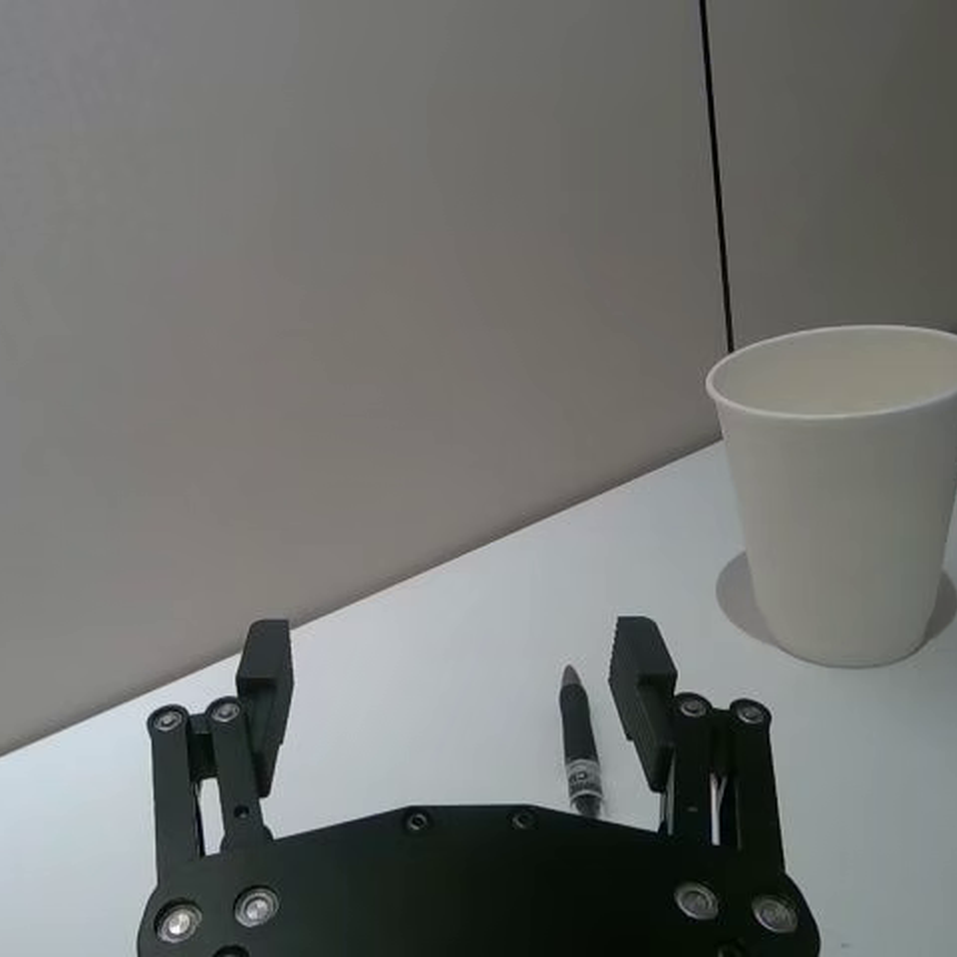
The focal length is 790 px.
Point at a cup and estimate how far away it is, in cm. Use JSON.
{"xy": [846, 419], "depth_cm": 24.8}
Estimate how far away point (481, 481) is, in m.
0.443
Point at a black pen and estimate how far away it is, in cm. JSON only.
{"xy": [575, 708], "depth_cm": 30.1}
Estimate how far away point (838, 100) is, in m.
0.454
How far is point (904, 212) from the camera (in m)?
0.502
